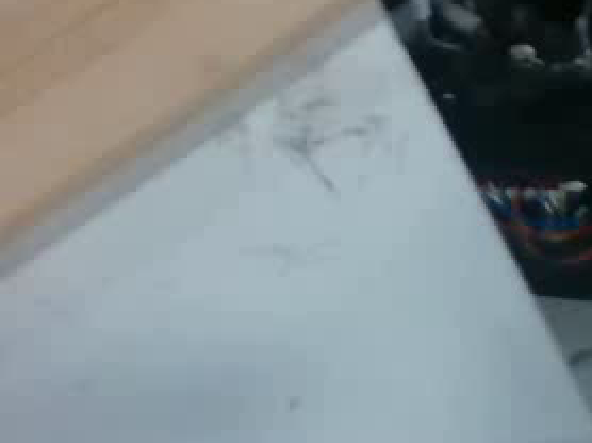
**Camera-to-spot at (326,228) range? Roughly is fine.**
345 millimeters

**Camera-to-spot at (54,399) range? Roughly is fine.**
334 millimeters

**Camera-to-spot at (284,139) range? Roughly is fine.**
348 millimeters

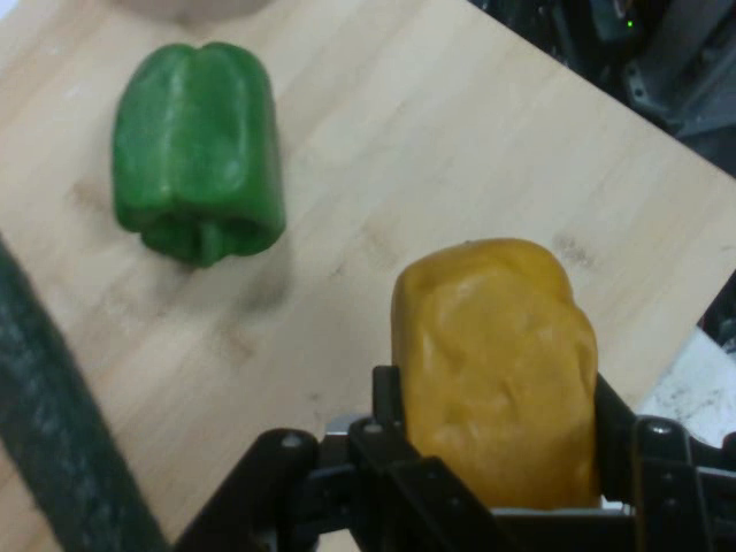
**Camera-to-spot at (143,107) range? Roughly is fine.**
269 millimeters

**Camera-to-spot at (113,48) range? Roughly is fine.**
347 millimeters

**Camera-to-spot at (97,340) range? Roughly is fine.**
314 millimeters

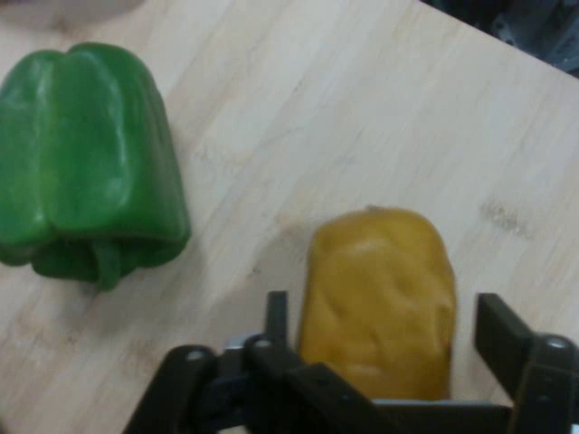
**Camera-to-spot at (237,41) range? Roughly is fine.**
257 millimeters

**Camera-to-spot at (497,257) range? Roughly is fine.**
228 millimeters

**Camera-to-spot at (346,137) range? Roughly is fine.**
243 millimeters

